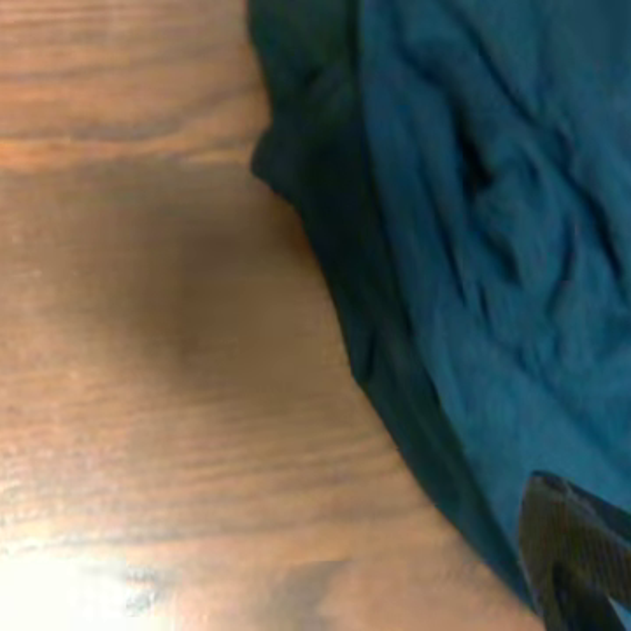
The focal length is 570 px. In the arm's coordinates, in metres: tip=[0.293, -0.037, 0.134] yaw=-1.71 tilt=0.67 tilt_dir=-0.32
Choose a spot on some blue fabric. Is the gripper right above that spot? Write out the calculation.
Blue fabric: pixel (589, 228)
Going straight down, the gripper lands at: (187, 475)
Gap right in the image ≈ 0.170 m
Gap up in the image ≈ 0.104 m
Image right, in the arm's axes = (cos(yaw), sin(yaw)) = (cos(-1.71), sin(-1.71)) = (-0.139, -0.990)
Image up, in the arm's axes = (-sin(yaw), cos(yaw)) = (0.990, -0.139)
Move = gap right · image right + gap up · image up = 0.170 · (-0.139, -0.990) + 0.104 · (0.990, -0.139) = (0.079, -0.183) m
New position = tip + move = (0.293, -0.037) + (0.079, -0.183) = (0.372, -0.220) m
Distance to move = √(0.079² + (-0.183)²) = 0.199 m
Lined up (within 0.02 m)? 0.199 ≥ 0.02, so no
